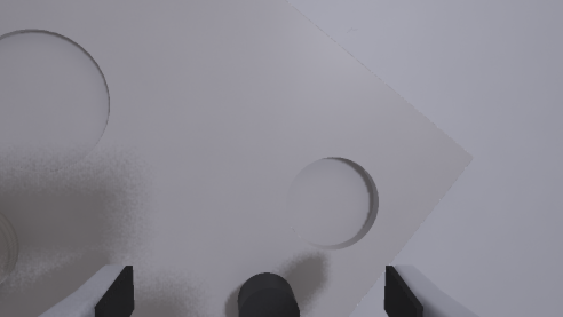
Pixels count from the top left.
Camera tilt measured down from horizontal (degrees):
80 degrees
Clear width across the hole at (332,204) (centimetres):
3.9cm
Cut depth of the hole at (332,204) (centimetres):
0.6cm
